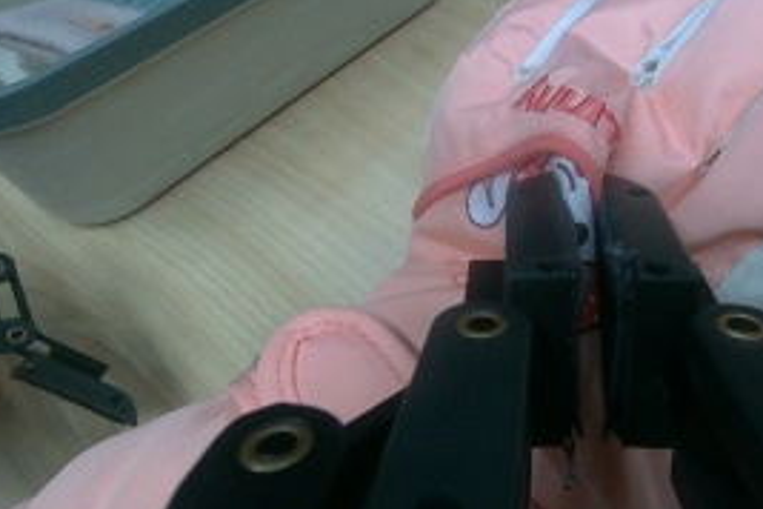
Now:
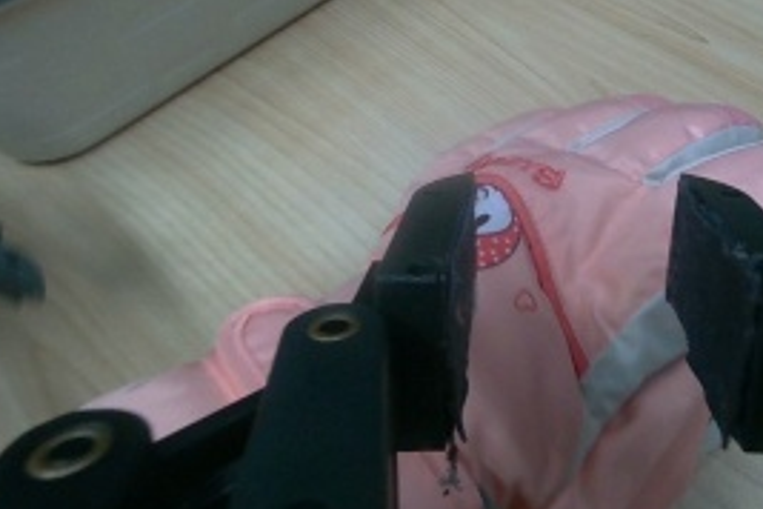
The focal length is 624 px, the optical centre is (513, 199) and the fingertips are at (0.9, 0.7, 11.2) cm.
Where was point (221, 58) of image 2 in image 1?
[249, 125]
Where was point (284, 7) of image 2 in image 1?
[304, 76]
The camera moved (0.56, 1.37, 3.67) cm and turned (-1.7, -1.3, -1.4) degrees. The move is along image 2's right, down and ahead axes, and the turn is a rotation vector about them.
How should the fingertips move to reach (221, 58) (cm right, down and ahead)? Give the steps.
Same point in image 1: (249, 125)
Lens distortion: small
Corrected for the turn = (249, 125) rotated by (1.7, 1.3, 1.4) degrees = (267, 101)
Parallax in x = 267 − 221 = 46 px
Pixels from centre = 267 − 513 = -246 px
Depth = (focal length × move right − pixels from centre × move ahead) / parallax = (624 × 0.56 − (-246) × 3.67) / 46 = (349.44 − (-902.82)) / 46 = 1252.26 / 46 = 27.2 cm
Right of the camera = (x − centre x) × depth / focal length = (221 − 513) × 27.2 / 624 = -12.7 cm
Down from the camera = (y − centre y) × depth / focal length = (58 − 199) × 27.2 / 624 = -6.1 cm
Offset = (right, down, depth) − fingertips = (-12.7, -6.1, 27.2) − (0.9, 0.7, 11.2) = (-13.6, -6.8, 16.0) cm
Between the fingers? no
